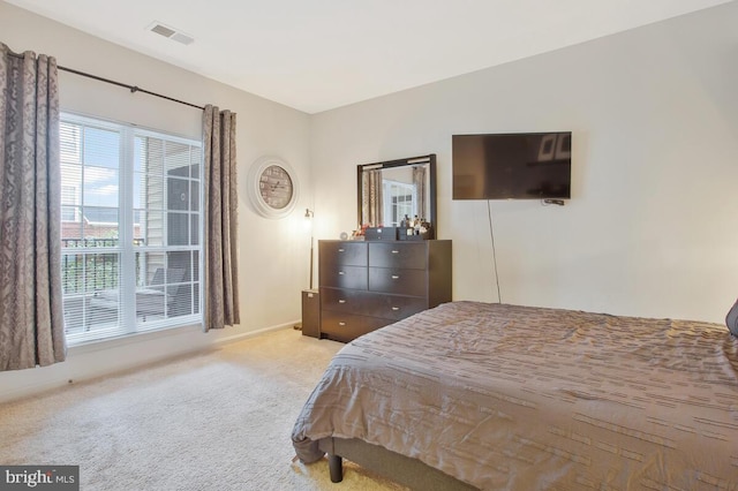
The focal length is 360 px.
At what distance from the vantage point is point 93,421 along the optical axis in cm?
227

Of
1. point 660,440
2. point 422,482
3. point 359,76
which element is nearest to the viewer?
point 660,440

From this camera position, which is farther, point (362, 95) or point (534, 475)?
point (362, 95)

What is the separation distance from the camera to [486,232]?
354cm

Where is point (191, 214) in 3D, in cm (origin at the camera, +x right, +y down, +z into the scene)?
(-183, -32, 372)

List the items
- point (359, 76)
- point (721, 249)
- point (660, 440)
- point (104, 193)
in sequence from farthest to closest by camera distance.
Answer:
1. point (359, 76)
2. point (104, 193)
3. point (721, 249)
4. point (660, 440)

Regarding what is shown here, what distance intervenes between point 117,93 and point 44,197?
110 cm

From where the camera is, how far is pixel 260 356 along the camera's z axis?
11.4ft

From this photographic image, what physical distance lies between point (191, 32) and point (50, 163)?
1.45 metres

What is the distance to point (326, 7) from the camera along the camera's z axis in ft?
8.41

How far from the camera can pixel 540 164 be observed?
10.0 feet

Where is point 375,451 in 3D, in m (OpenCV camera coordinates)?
(0.03, 0.87, 1.53)

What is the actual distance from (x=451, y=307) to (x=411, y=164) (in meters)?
1.83

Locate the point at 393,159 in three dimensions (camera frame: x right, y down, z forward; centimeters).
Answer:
(28, -98, 411)

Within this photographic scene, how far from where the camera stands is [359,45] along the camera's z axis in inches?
122

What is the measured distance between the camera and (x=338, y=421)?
62.2 inches

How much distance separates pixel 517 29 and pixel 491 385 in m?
2.78

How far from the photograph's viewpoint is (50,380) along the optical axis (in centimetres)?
275

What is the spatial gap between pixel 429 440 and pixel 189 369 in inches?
101

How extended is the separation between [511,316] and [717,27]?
8.30 feet

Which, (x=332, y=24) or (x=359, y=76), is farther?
(x=359, y=76)

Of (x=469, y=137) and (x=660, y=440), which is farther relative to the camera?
(x=469, y=137)

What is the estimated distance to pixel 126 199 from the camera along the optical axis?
10.6ft
